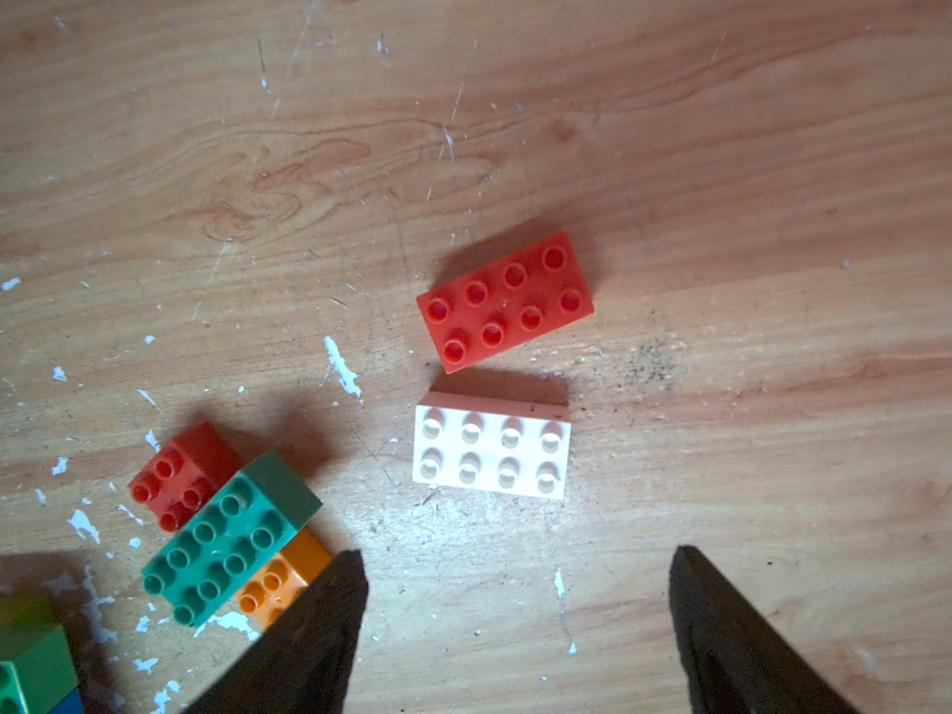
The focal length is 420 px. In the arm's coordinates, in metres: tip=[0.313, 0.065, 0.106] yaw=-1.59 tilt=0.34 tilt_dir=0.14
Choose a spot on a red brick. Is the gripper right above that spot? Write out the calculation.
Red brick: pixel (505, 302)
Spot straight below the gripper: (533, 444)
Offset right in the image ≈ -0.011 m
Offset up in the image ≈ 0.054 m
Image right, in the arm's axes = (cos(yaw), sin(yaw)) = (cos(-1.59), sin(-1.59)) = (-0.019, -1.000)
Image up, in the arm's axes = (-sin(yaw), cos(yaw)) = (1.000, -0.019)
Move = offset right × image right + offset up × image up = -0.011 × (-0.019, -1.000) + 0.054 × (1.000, -0.019) = (0.054, 0.010) m
Target = tip + move = (0.313, 0.065) + (0.054, 0.010) = (0.367, 0.075) m
Length of the move = √(0.054² + 0.010²) = 0.055 m
Lined up (within 0.02 m)? 0.055 ≥ 0.02, so no
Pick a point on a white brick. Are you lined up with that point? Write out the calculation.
White brick: pixel (491, 451)
Spot straight below the gripper: (533, 444)
Offset right in the image ≈ -0.017 m
Offset up in the image ≈ -0.003 m
Image right, in the arm's axes = (cos(yaw), sin(yaw)) = (cos(-1.59), sin(-1.59)) = (-0.019, -1.000)
Image up, in the arm's axes = (-sin(yaw), cos(yaw)) = (1.000, -0.019)
Move = offset right × image right + offset up × image up = -0.017 × (-0.019, -1.000) + (-0.003) × (1.000, -0.019) = (-0.003, 0.017) m
Target = tip + move = (0.313, 0.065) + (-0.003, 0.017) = (0.310, 0.082) m
Length of the move = √((-0.003)² + 0.017²) = 0.017 m
Lined up (within 0.02 m)? 0.017 < 0.02, so yes
